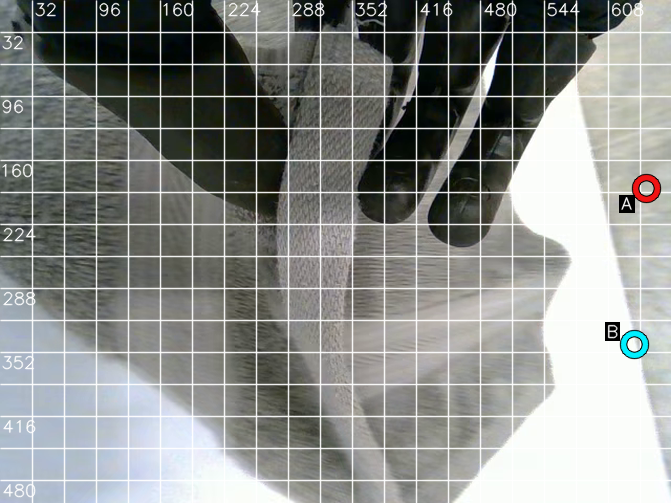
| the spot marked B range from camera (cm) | 50.9 |
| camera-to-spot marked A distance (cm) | 52.5 |
